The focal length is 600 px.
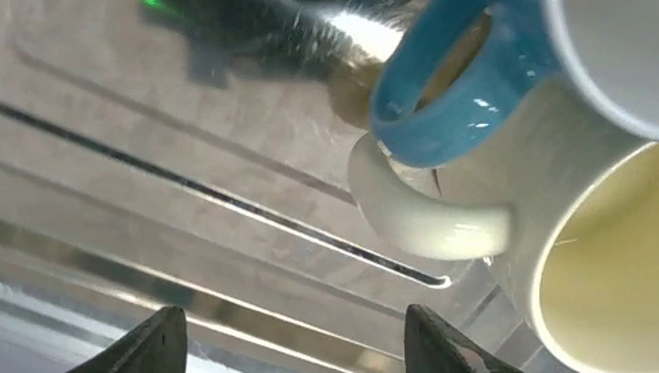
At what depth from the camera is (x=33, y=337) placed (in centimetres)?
31.7

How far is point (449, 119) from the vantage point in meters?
0.13

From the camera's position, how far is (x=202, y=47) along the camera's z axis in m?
0.21

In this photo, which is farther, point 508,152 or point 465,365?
point 508,152

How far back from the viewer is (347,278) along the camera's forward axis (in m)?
0.26

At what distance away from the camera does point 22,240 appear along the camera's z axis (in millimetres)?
236

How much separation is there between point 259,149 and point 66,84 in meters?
0.07

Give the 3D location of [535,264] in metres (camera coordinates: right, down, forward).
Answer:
(0.054, 0.021, 0.158)

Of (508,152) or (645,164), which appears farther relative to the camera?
(645,164)

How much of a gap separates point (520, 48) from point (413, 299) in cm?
16.3

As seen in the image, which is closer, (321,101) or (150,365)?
(150,365)

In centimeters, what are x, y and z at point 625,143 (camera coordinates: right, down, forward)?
(7.0, -1.0, 14.5)

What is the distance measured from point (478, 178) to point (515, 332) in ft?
0.42

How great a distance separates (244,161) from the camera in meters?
0.23

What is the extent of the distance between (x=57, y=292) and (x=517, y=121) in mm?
198

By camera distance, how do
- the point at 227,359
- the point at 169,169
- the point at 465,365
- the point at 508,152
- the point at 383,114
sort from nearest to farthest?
the point at 465,365
the point at 383,114
the point at 508,152
the point at 169,169
the point at 227,359

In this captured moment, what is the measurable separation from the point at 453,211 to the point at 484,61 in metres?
0.05

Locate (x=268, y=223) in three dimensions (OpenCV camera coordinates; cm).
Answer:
(-2.5, 1.6, 24.3)

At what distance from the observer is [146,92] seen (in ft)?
0.70

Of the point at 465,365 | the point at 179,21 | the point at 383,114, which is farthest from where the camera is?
the point at 179,21

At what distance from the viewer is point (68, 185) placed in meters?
0.23

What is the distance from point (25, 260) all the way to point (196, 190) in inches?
3.16

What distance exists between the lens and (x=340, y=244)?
0.25 m
